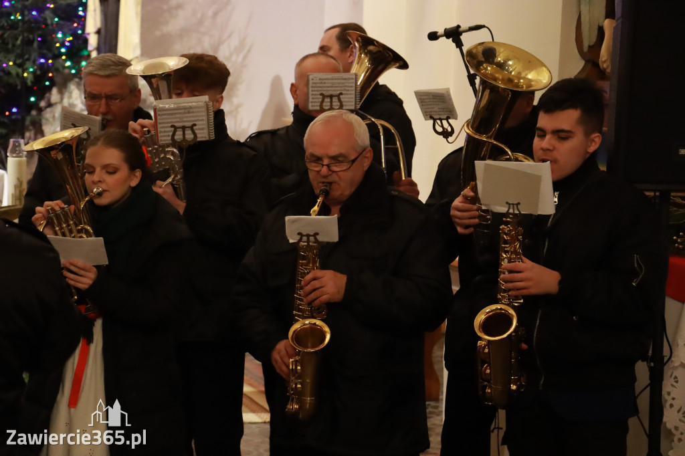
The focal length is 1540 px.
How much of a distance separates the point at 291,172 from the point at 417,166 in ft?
26.1

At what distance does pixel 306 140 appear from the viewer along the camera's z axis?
5145 mm

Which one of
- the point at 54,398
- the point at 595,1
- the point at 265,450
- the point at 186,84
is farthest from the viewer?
the point at 595,1

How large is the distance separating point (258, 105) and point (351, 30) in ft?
35.7

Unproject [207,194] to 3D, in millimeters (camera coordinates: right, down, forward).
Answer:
(-550, -138, 6270)

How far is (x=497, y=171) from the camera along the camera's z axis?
458 centimetres

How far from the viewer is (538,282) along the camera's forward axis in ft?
15.1

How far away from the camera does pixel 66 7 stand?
757 inches

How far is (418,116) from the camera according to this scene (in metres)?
15.0

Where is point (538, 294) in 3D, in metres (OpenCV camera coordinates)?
(0.60, 0.20, 4.70)

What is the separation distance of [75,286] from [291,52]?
14.6 m

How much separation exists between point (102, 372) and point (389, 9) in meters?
11.1

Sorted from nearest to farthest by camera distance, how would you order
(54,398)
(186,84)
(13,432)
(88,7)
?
(13,432), (54,398), (186,84), (88,7)

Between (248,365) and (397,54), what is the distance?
5.03m

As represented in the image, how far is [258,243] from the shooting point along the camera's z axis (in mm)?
5309

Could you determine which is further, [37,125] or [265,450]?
[37,125]

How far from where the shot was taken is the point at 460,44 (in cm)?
742

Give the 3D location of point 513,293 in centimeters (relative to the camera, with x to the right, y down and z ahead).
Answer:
(52, 20, 466)

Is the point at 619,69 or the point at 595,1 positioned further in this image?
the point at 595,1

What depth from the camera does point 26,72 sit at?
757 inches

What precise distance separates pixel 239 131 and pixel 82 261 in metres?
14.7

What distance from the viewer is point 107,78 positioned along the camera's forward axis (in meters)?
6.42

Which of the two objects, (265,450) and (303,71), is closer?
(303,71)
